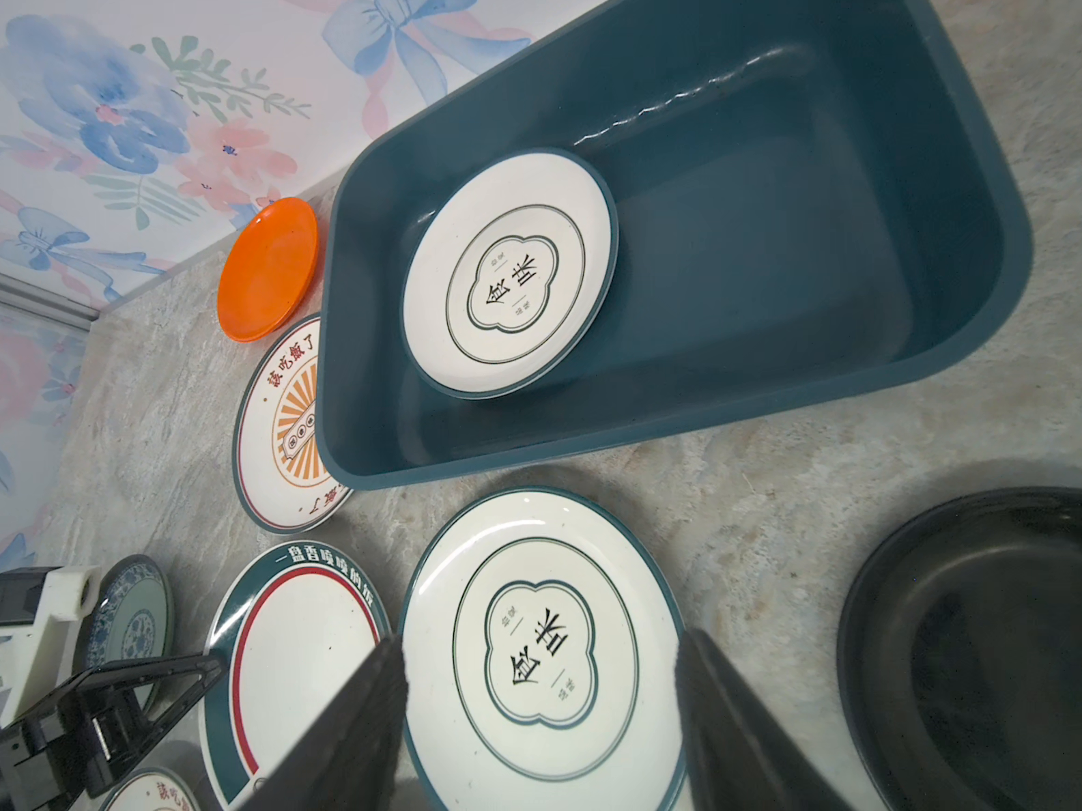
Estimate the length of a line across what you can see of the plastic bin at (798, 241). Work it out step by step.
Real size ≈ 36.3 cm
Edges: (324, 283), (995, 139)
Apparent size = √((995 − 324)² + (283 − 139)²) = 686 px
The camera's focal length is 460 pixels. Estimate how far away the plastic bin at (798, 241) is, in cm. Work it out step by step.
Depth = focal length × real size ÷ apparent size = 460 × 36.3 ÷ 686 = 24.3 cm
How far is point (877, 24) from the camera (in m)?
0.226
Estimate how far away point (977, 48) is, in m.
0.249
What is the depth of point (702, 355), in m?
0.269
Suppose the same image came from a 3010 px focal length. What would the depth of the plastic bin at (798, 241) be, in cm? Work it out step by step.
Depth = focal length × real size ÷ apparent size = 3010 × 36.3 ÷ 686 = 159.3 cm
